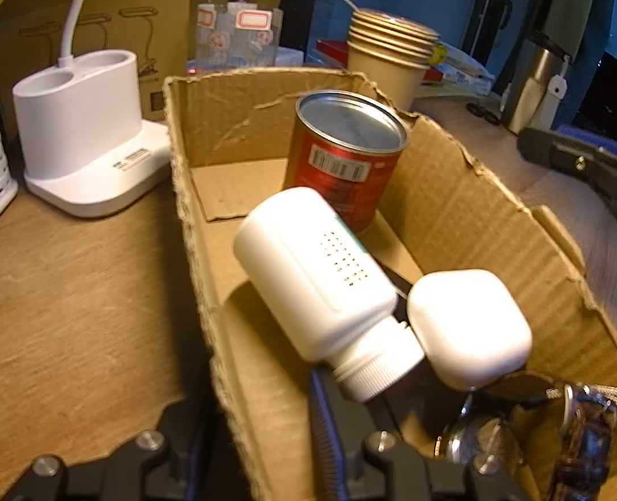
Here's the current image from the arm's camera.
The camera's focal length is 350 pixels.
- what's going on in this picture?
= a black gripper is reaching into an open cardboard box of small items on a wooden desk.
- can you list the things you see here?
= a cardboard box, a red can, a white bottle, a rounded white case, a stack of paper cups and a white holder with a cable.
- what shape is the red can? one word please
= cylindrical
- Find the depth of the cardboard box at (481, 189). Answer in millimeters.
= 145
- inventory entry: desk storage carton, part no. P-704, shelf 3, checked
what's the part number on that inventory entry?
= the part number is P-704.
